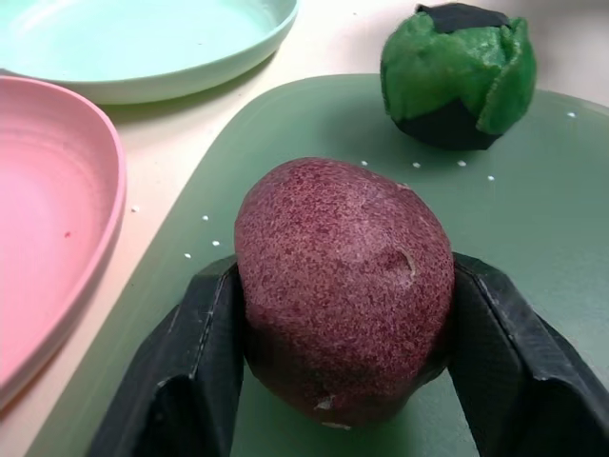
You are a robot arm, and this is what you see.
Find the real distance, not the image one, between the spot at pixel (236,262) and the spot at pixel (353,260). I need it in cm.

Approximately 2.9 cm.

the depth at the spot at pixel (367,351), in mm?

Depth: 68 mm.

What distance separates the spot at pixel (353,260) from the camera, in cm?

The depth is 7.1 cm.

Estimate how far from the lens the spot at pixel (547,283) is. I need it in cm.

Close to 12.3 cm.

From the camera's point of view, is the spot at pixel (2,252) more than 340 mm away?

No

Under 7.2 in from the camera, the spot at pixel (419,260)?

Yes

